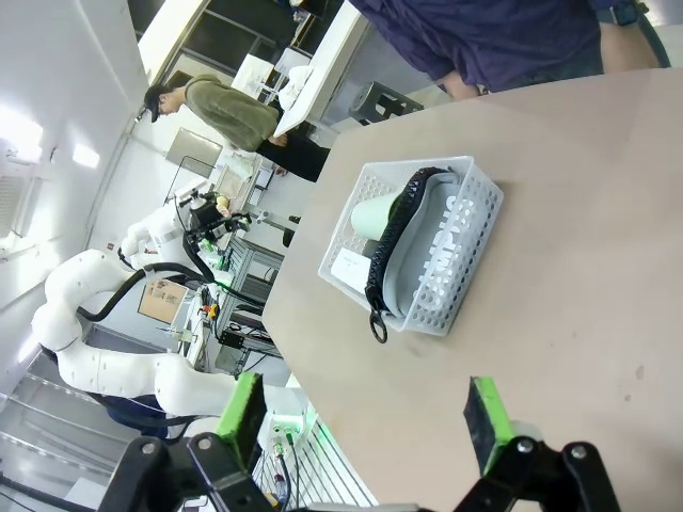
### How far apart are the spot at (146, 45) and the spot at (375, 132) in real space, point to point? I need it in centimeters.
491.4 centimeters

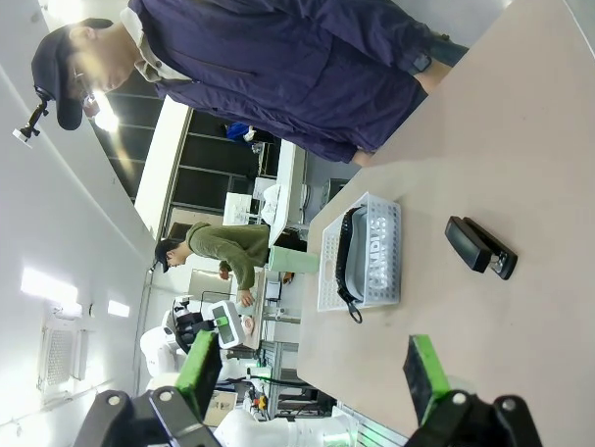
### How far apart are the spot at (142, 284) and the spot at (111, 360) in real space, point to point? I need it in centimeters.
145.2 centimeters

